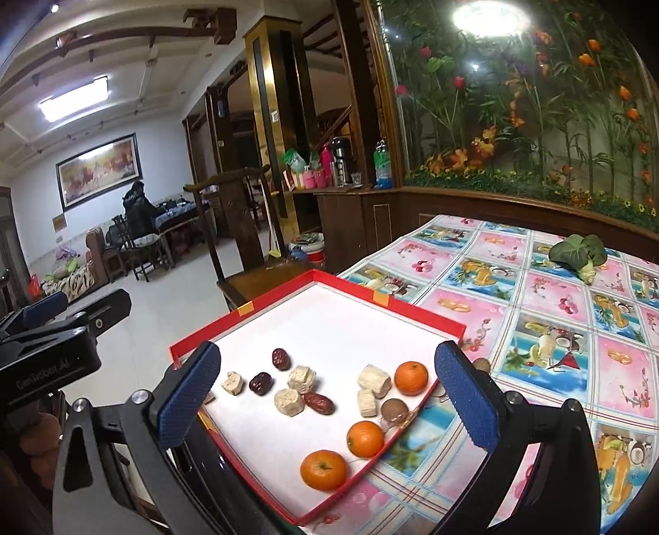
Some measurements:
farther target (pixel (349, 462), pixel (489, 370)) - Pixel (489, 370).
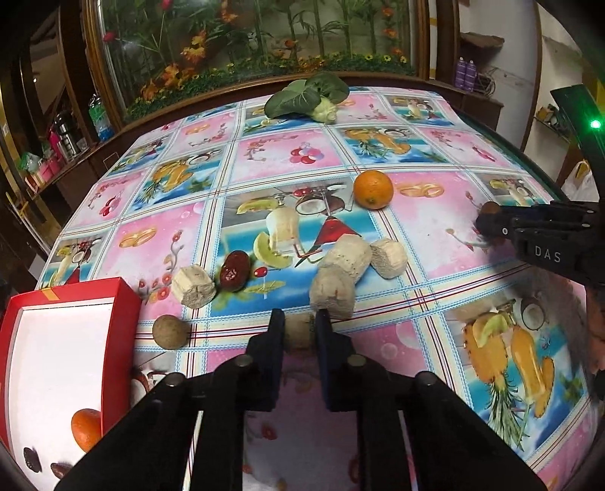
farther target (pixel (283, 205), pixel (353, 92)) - Pixel (353, 92).
